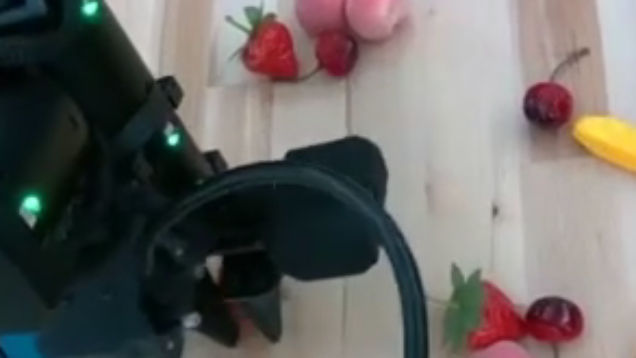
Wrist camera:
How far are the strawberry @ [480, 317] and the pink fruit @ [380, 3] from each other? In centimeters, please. approx. 18.5 cm
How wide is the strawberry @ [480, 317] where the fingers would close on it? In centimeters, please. approx. 3.1 cm
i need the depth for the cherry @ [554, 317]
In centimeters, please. approx. 31.4 cm
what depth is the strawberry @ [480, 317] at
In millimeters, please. approx. 313 mm
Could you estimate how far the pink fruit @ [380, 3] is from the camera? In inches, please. approx. 15.1 in
